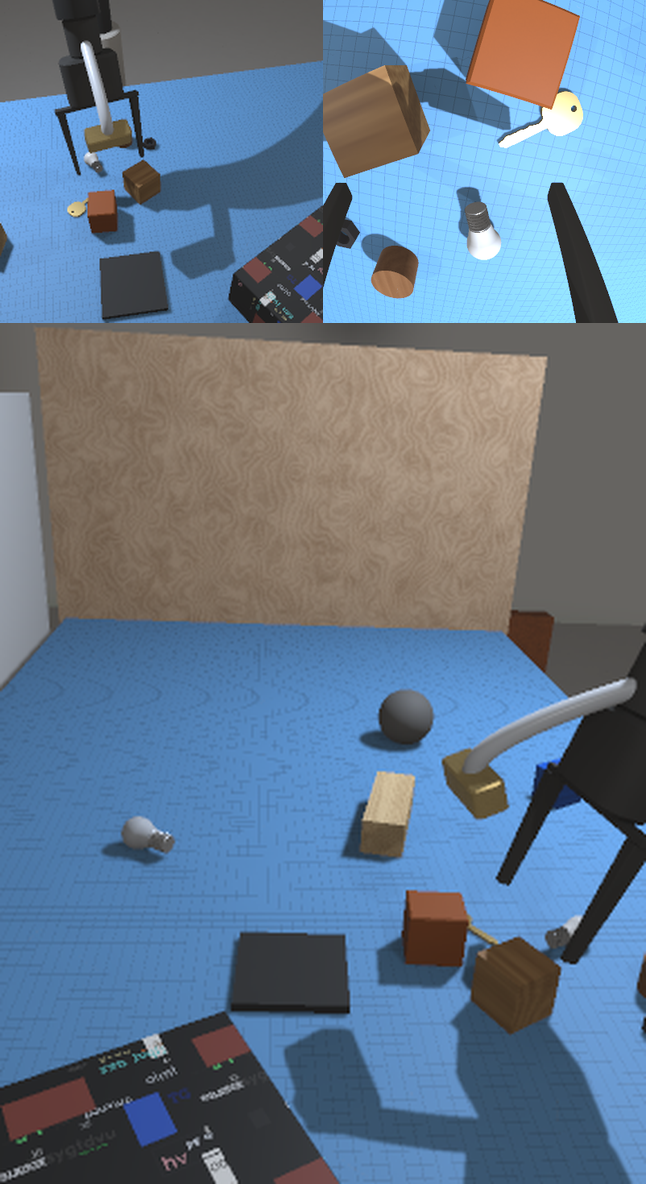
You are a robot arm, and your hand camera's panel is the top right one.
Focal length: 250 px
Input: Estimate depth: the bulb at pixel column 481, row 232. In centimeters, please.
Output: 14.8
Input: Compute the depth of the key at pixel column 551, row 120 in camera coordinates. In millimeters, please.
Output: 141
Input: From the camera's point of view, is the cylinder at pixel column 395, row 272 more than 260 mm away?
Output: nope
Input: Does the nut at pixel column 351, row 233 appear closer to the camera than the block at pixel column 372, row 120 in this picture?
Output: nope
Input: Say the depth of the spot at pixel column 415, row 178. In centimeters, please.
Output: 15.1
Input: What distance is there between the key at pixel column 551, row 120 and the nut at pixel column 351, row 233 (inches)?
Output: 6.0
